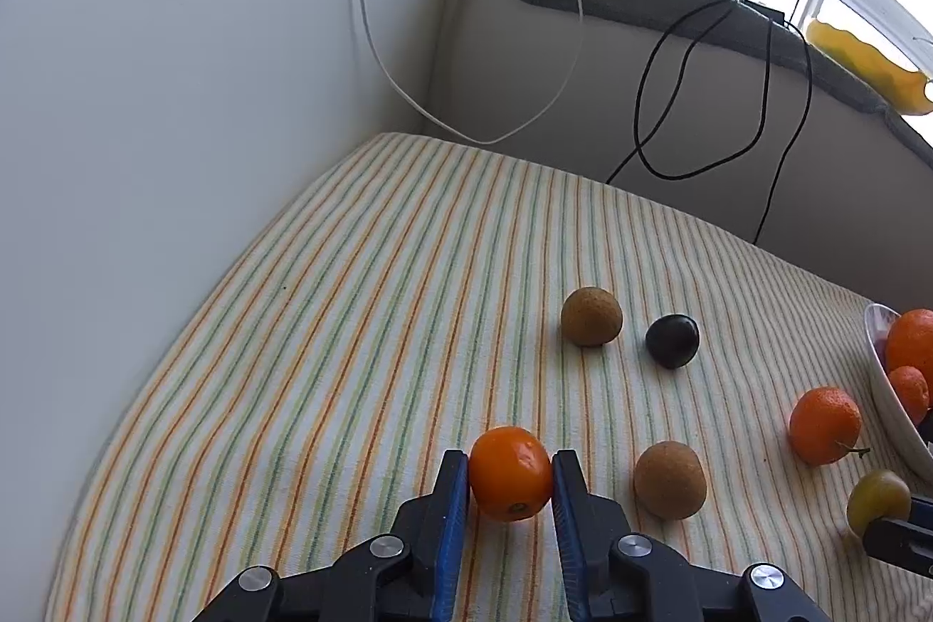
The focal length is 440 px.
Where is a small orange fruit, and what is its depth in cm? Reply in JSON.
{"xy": [510, 474], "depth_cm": 11.2}
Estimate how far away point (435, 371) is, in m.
0.159
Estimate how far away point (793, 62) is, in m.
0.293
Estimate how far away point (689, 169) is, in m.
0.398
